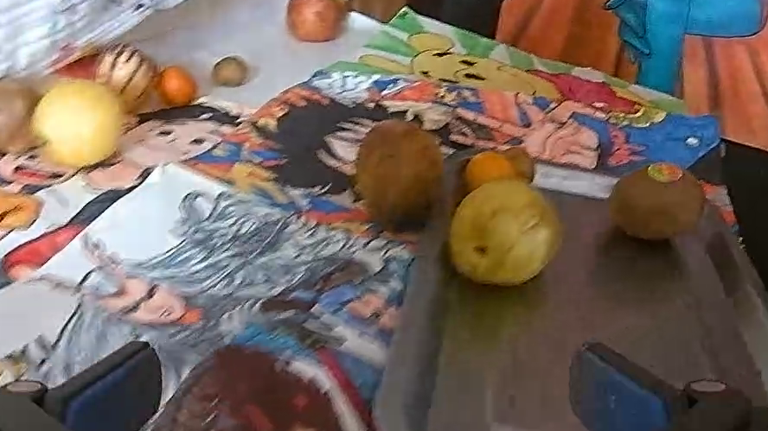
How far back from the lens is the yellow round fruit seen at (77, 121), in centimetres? 34.2
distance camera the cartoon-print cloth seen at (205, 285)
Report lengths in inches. 11.2
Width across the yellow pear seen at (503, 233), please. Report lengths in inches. 2.1
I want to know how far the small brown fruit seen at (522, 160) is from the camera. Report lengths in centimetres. 41.8
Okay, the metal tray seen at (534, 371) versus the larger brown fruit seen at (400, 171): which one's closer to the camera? metal tray
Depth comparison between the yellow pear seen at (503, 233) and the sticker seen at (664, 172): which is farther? sticker
